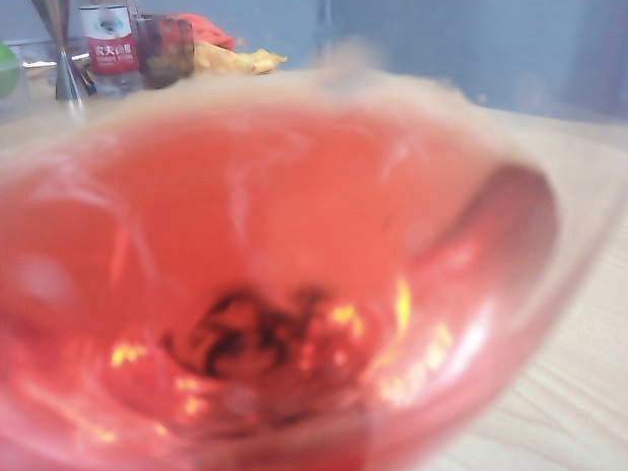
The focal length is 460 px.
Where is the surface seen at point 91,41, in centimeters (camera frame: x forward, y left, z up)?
(59.4, 28.3, 24.8)

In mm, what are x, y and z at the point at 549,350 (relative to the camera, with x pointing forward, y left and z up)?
(240, -123, -60)

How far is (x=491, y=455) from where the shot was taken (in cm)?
18.4

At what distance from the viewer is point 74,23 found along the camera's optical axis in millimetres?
599

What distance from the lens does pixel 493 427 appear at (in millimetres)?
196

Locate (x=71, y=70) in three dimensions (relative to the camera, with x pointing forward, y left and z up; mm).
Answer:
(626, 325, 221)

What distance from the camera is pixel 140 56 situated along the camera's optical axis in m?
0.634

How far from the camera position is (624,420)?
7.86 inches

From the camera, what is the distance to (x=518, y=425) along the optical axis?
0.648ft

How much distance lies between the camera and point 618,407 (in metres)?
0.207

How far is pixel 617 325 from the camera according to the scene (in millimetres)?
261

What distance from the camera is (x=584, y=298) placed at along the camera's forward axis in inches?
11.16
